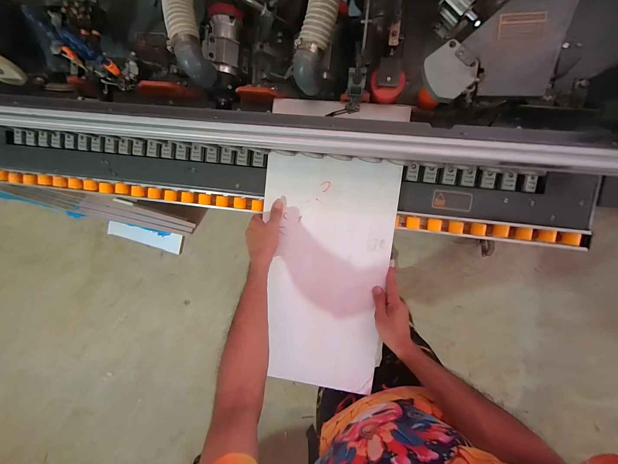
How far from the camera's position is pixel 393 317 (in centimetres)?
53.7

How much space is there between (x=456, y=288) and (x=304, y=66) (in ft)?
4.078

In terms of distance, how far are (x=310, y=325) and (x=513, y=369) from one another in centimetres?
120.8

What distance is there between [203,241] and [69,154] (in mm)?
803

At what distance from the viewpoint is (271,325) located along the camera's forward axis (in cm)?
64.4

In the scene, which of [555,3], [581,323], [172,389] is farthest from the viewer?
[172,389]

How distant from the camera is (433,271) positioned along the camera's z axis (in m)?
1.341

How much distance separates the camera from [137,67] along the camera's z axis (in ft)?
1.911

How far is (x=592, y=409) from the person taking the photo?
1.266 meters

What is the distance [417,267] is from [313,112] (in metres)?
1.045

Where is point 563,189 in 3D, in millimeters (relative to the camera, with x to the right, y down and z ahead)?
(510, -85, 541)

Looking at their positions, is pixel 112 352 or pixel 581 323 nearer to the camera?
pixel 581 323

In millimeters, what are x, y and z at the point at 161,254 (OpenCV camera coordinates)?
(-804, 122, 1471)

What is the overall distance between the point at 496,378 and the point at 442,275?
0.539 m

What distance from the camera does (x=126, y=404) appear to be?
1652 mm

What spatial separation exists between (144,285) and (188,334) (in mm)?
367

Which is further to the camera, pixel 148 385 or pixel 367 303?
pixel 148 385

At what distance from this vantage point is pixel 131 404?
1641 millimetres

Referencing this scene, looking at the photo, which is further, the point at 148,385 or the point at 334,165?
the point at 148,385

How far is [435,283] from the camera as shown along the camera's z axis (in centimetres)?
134.7

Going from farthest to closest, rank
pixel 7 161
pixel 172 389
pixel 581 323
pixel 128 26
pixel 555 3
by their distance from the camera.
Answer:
pixel 172 389
pixel 581 323
pixel 7 161
pixel 128 26
pixel 555 3

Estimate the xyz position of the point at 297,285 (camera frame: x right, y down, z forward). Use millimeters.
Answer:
(-26, 122, 616)

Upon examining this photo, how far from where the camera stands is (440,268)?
52.15 inches
